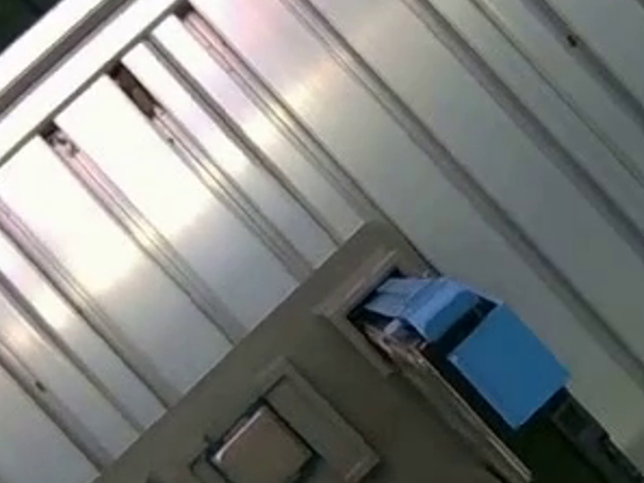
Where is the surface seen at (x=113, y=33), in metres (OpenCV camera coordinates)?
(-0.092, -0.092, 0.377)

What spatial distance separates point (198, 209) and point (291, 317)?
6.3cm

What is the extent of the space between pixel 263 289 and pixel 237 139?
0.221 ft

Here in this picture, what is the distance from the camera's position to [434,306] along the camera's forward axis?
219 millimetres

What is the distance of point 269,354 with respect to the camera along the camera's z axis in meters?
0.37

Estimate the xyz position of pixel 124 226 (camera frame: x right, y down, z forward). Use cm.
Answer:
(-8.7, -0.7, 37.6)

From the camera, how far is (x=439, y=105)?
0.39 meters

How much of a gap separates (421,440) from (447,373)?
15.5cm

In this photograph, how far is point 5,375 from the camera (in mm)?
369

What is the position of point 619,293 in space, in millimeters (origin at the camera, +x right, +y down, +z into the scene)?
(132, 23, 389)

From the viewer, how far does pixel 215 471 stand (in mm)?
354

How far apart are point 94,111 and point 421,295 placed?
0.21m

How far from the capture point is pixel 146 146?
14.83 inches

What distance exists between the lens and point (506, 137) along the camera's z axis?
38.9cm

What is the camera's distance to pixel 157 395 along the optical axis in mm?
373

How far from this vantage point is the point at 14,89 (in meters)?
0.38

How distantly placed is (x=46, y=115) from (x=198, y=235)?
0.09 meters

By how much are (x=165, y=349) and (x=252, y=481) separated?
6.8cm
